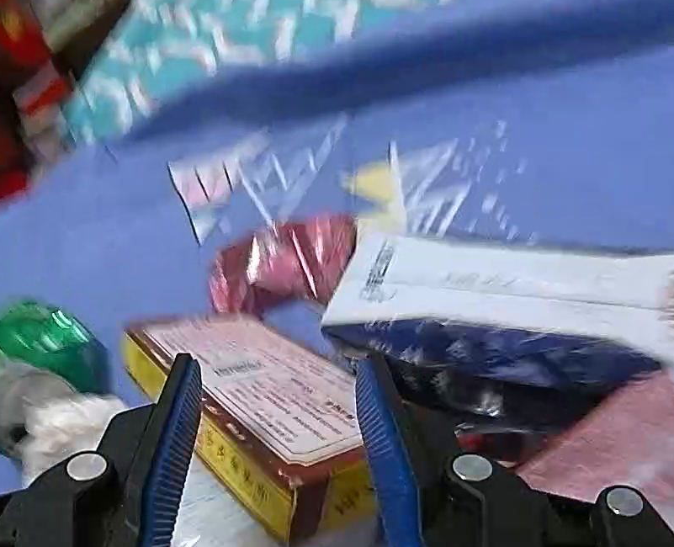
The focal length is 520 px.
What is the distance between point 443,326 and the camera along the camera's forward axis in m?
0.156

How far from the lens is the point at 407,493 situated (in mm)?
79

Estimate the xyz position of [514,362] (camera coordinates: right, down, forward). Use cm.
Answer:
(5.2, 2.6, 14.4)

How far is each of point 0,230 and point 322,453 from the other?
55.8 cm

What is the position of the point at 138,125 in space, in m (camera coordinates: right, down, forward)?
(-0.182, -0.137, 0.441)

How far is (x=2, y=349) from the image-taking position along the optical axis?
9.99 inches

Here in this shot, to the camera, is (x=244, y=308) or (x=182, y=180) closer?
(x=244, y=308)

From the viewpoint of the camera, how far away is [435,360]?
0.158 meters

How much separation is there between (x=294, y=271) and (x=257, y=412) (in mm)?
123

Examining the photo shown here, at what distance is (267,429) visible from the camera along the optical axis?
13.6cm

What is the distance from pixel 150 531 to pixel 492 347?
4.31 inches

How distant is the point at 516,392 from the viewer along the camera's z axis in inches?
5.74

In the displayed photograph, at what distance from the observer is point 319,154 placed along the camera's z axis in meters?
0.332

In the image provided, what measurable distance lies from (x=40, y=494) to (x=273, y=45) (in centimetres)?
45.4

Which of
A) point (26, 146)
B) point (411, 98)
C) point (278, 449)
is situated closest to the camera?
point (278, 449)

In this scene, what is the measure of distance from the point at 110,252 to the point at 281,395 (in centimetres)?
26.2

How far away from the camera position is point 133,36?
660 millimetres

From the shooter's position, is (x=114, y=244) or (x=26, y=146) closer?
(x=114, y=244)

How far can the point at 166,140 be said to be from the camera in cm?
42.3

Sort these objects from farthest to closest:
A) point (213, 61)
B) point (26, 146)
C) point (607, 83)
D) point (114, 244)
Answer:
point (26, 146)
point (213, 61)
point (114, 244)
point (607, 83)

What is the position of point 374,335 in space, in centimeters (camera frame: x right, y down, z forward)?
(1.3, 2.0, 17.0)

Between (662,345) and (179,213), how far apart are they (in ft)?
1.040

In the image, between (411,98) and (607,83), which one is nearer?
(607,83)
